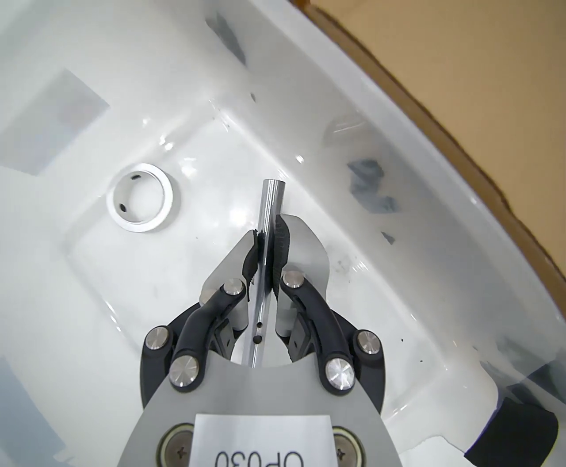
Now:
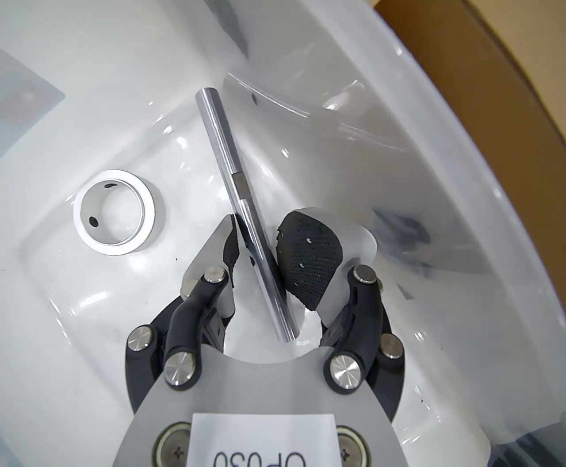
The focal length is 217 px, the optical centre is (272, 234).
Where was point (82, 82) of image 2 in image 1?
[124, 93]
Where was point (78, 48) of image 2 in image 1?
[118, 68]
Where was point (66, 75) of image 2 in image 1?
[111, 89]
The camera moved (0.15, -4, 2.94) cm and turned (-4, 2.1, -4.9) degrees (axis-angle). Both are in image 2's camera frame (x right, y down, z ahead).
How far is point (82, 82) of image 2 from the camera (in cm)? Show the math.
Match in image 1: (124, 93)
Lens distortion: too large to triangulate
Depth by eye: about 11.8 cm
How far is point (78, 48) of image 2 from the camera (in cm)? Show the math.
Match in image 1: (118, 68)
Lens distortion: too large to triangulate
Depth by eye: about 11.7 cm
